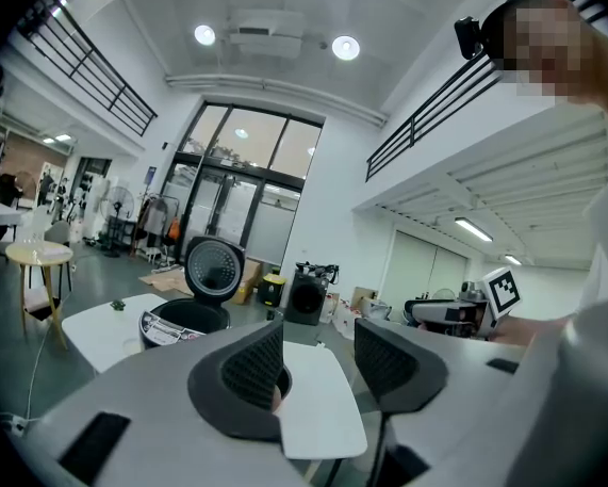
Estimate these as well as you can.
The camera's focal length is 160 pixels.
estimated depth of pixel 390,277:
3.52 m
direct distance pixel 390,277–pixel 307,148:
3.76 m
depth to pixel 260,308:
2.73 m
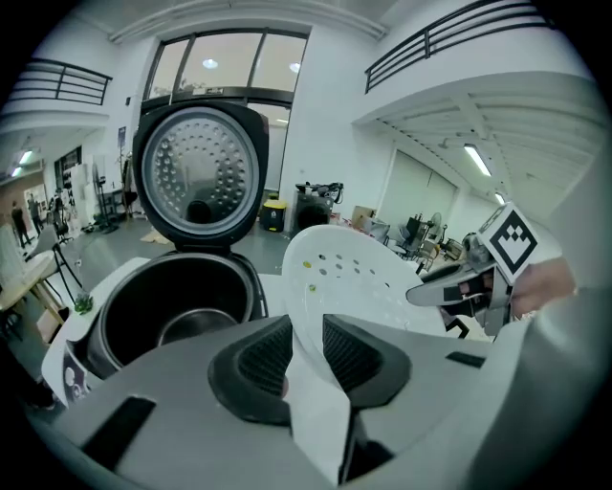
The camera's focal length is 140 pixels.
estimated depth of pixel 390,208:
3.34 m
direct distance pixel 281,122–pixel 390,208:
3.18 m
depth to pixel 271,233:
2.65 m
